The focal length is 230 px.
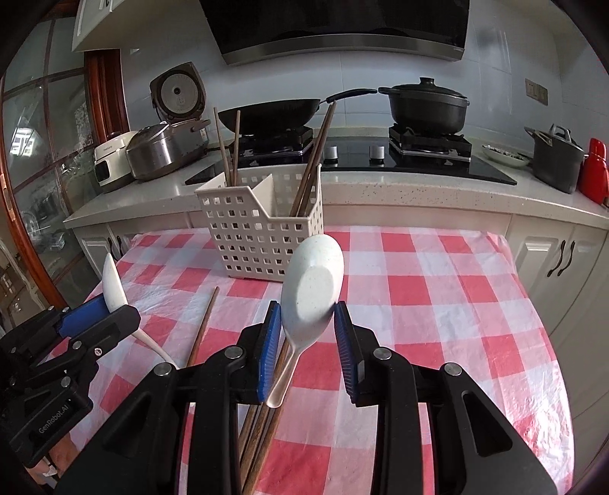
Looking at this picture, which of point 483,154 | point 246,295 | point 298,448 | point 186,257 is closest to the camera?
point 298,448

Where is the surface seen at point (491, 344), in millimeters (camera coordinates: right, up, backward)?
(221, -110, -198)

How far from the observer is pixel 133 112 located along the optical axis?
0.866 metres

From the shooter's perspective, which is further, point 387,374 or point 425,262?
point 425,262

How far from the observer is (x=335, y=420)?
172 mm

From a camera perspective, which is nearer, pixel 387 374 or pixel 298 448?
pixel 387 374

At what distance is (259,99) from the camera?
820mm

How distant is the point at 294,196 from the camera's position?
0.329 meters

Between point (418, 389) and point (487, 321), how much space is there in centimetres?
25.4

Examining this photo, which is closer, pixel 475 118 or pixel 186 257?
pixel 186 257

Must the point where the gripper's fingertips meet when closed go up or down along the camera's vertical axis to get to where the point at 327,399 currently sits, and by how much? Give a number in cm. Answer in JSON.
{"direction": "down", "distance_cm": 10.4}

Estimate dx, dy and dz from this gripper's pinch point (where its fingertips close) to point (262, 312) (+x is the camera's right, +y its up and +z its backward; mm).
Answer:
(-58, -41, -163)

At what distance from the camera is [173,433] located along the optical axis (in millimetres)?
46

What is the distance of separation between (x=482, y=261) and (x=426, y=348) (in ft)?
0.703

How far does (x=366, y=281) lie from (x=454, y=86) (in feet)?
3.093

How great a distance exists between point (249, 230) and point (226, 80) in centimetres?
90.0

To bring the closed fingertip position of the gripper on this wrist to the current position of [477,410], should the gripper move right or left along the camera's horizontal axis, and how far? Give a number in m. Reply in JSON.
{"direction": "right", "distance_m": 0.053}

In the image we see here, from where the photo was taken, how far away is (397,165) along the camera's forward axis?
43.8 cm

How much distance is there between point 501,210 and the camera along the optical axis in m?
0.339

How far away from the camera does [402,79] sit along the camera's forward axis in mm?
678

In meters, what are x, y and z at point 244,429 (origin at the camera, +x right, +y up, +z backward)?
(-0.057, -0.163, -0.165)

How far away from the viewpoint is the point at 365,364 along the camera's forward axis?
0.252 ft

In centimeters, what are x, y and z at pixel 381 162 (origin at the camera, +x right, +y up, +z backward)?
(16.2, 19.1, -45.7)

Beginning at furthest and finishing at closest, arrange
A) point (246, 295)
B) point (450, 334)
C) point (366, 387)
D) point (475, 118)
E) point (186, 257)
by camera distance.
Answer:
point (475, 118), point (186, 257), point (246, 295), point (450, 334), point (366, 387)

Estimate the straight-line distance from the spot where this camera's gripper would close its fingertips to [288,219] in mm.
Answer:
152

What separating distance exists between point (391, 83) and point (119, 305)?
101.4cm

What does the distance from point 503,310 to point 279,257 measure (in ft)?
1.061
